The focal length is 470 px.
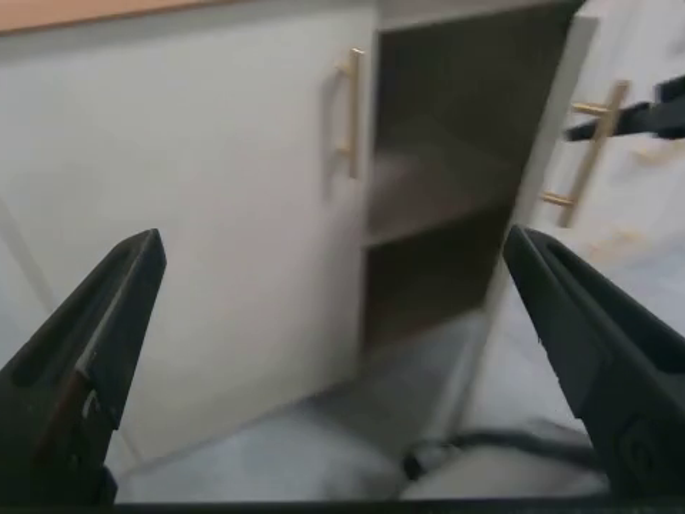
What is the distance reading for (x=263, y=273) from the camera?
23.67 inches

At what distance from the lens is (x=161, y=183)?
1.475 ft

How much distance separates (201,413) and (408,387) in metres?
0.428

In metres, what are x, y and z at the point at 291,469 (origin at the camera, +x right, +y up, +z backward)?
(-0.091, -0.376, -0.815)

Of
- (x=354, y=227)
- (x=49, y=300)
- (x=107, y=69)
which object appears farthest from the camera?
(x=354, y=227)

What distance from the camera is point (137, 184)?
17.24 inches

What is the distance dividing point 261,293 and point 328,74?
11.64 inches

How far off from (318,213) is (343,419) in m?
0.483

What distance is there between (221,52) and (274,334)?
0.424 meters

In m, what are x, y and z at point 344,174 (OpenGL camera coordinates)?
(0.001, 0.099, -0.563)

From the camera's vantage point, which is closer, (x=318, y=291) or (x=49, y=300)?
(x=49, y=300)

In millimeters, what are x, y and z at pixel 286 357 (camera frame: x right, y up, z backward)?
(-94, -164, -753)

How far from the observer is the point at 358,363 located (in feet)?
2.873

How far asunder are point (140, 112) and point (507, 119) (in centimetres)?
67.9

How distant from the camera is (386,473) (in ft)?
2.727

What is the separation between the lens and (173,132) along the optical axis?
1.377 ft

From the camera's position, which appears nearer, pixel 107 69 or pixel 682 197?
pixel 107 69

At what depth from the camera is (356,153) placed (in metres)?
0.534

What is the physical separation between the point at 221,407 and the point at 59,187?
469 millimetres

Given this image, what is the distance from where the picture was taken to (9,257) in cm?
42.5

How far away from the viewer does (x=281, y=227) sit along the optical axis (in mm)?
568

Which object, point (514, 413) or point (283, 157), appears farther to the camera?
point (514, 413)

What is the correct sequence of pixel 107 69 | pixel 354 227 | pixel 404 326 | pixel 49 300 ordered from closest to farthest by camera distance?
pixel 107 69 < pixel 49 300 < pixel 354 227 < pixel 404 326
